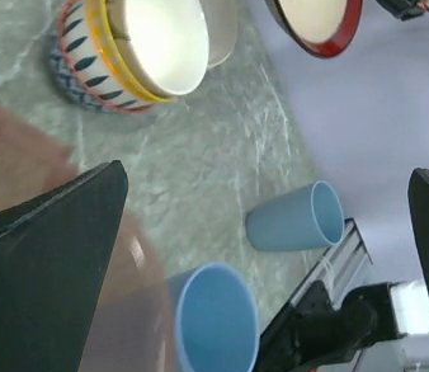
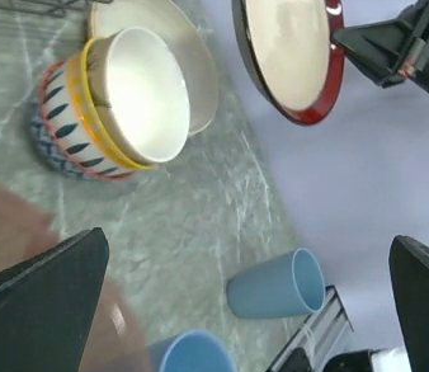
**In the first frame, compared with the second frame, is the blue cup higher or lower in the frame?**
higher

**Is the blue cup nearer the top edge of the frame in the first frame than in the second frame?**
yes

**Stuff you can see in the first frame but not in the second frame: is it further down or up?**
down

